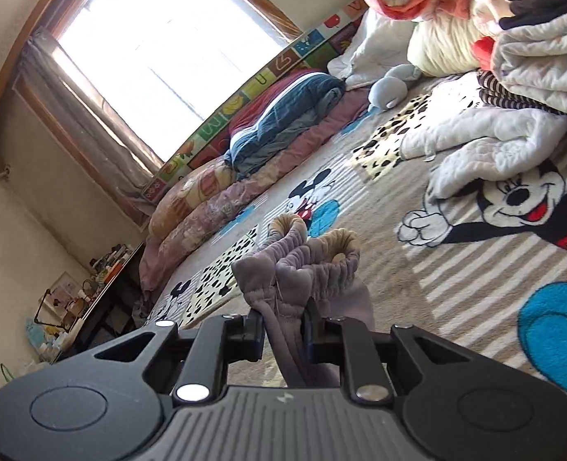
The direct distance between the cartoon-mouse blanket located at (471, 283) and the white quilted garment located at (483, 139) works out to 216 mm.
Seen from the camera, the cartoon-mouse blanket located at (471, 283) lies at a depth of 241 mm.
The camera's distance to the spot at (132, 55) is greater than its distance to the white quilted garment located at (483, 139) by 1129 mm.
